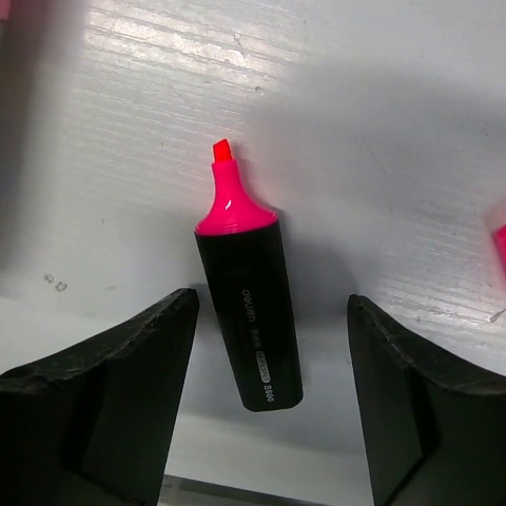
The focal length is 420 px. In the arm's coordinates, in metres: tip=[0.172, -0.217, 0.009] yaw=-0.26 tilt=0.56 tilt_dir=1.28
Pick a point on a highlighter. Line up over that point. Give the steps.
Highlighter: at (239, 242)
Spot straight below the gripper: (268, 302)
Offset right in the picture ~ -0.009 m
Offset up in the picture ~ 0.026 m
Picture right, in the arm's axes = (cos(yaw), sin(yaw)) = (cos(-0.26), sin(-0.26)) = (0.966, -0.257)
Picture up, in the arm's axes = (-sin(yaw), cos(yaw)) = (0.257, 0.966)
Move = offset right * picture right + offset up * picture up = -0.009 * (0.966, -0.257) + 0.026 * (0.257, 0.966) = (-0.002, 0.027) m
New position = tip + move = (0.172, -0.217) + (-0.002, 0.027) = (0.170, -0.190) m
Length of the move = sqrt((-0.002)**2 + 0.027**2) = 0.027 m
Lined up to begin with (within 0.02 m)? 0.027 >= 0.02, so no
